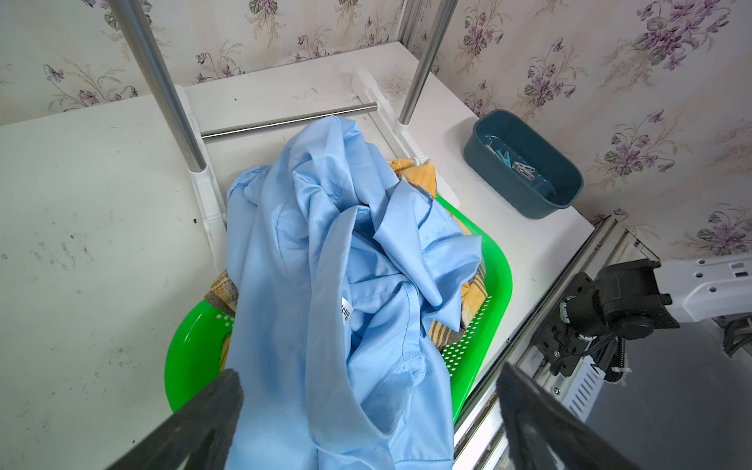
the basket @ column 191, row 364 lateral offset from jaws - 17.2 cm left
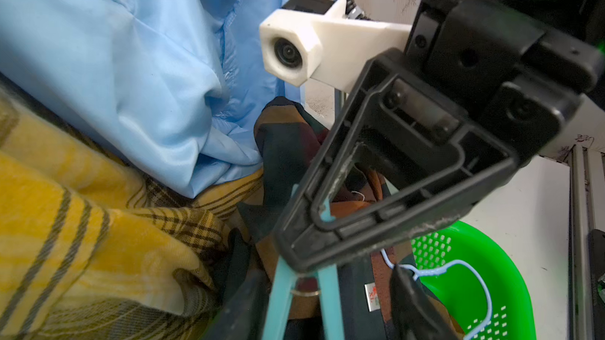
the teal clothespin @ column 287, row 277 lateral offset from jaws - 1.4 cm left
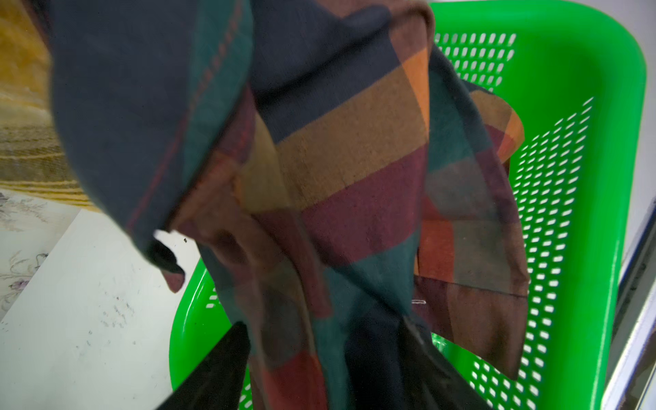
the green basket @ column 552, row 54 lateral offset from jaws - 17.7 cm right
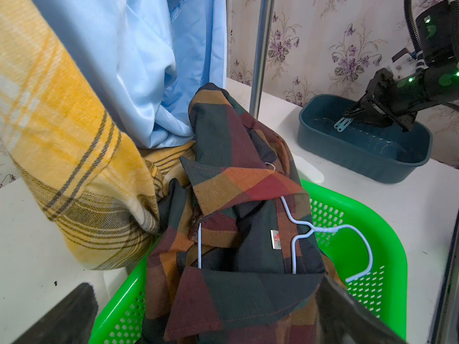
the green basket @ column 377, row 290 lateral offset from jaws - 19.4 cm right
